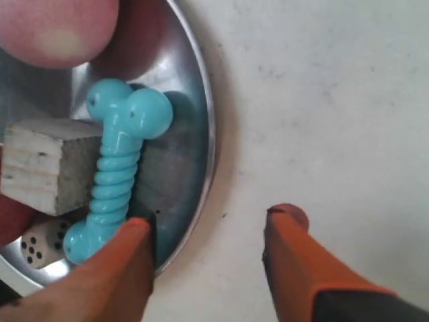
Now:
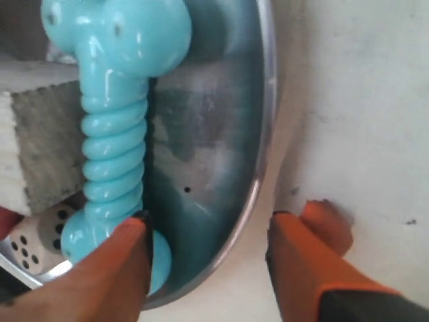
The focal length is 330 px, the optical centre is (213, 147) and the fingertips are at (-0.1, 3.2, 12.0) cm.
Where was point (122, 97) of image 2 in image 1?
[125, 148]
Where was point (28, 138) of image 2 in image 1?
[65, 167]
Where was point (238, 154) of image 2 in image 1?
[191, 191]
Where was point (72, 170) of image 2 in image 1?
[84, 191]
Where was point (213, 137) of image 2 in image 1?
[177, 178]
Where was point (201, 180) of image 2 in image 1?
[167, 205]
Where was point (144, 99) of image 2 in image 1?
[138, 151]
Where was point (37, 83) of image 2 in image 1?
[76, 136]
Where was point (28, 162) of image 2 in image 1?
[62, 181]
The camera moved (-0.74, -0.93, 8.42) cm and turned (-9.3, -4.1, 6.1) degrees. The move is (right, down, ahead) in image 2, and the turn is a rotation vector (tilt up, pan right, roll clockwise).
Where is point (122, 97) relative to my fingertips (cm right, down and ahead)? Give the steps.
Same point in image 1: (125, 148)
Lens distortion: small
Corrected for the turn = (125, 148) rotated by (9.3, 4.1, -6.1) degrees = (147, 103)
Shift in x = 147 − 122 = 25 px
Pixels from centre = 147 − 213 = -66 px
Depth = (focal length × move right − pixels from centre × move ahead) / shift = (330 × (-0.74) − (-66) × 8.42) / 25 = (-244.2 − (-555.72)) / 25 = 311.52 / 25 = 12.5 cm
Right of the camera = (x − centre x) × depth / focal length = (122 − 213) × 12.5 / 330 = -3.4 cm
Down from the camera = (y − centre y) × depth / focal length = (97 − 147) × 12.5 / 330 = -1.9 cm
From the fingertips = (right, down, depth) − fingertips = (-3.4, -1.9, 12.5) − (-0.1, 3.2, 12.0) = (-3.3, -5.1, 0.5) cm
Between the fingers? no
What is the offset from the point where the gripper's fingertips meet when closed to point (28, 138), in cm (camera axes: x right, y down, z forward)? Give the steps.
Same point in image 1: (65, 167)
Lens distortion: small
Corrected for the turn = (65, 167) rotated by (9.3, 4.1, -6.1) degrees = (93, 128)
Shift in x = 93 − 28 = 65 px
Pixels from centre = 93 − 213 = -120 px
Depth = (focal length × move right − pixels from centre × move ahead) / shift = (330 × (-0.74) − (-120) × 8.42) / 65 = (-244.2 − (-1010.4)) / 65 = 766.2 / 65 = 11.8 cm
Right of the camera = (x − centre x) × depth / focal length = (28 − 213) × 11.8 / 330 = -6.6 cm
Down from the camera = (y − centre y) × depth / focal length = (138 − 147) × 11.8 / 330 = -0.3 cm
From the fingertips = (right, down, depth) − fingertips = (-6.6, -0.3, 11.8) − (-0.1, 3.2, 12.0) = (-6.5, -3.5, -0.2) cm
Between the fingers? no
